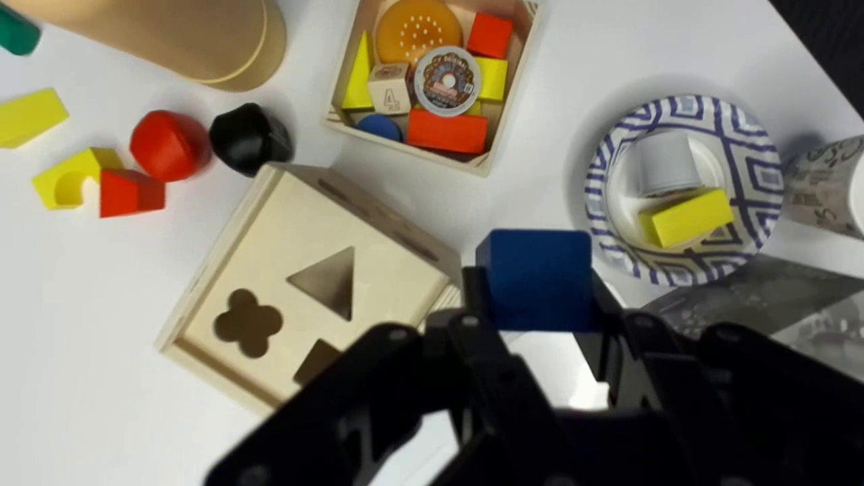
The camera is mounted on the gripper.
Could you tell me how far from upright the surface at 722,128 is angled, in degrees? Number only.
47

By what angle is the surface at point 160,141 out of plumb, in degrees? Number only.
83

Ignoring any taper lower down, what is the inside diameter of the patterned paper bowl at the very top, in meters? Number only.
0.137

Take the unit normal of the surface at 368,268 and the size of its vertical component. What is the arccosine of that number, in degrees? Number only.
1

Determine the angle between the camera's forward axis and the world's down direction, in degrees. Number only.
8

